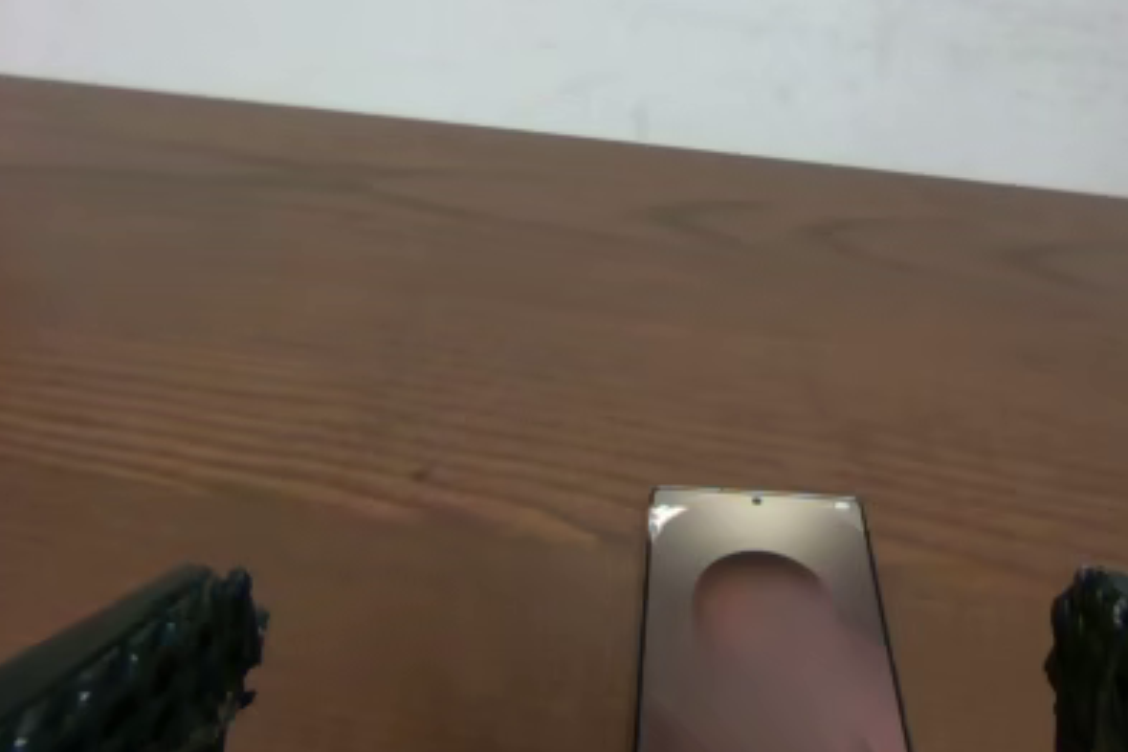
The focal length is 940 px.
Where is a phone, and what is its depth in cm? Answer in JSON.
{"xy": [773, 730], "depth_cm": 26.5}
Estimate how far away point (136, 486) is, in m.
0.323
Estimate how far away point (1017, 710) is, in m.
0.277
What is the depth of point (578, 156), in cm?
59.3
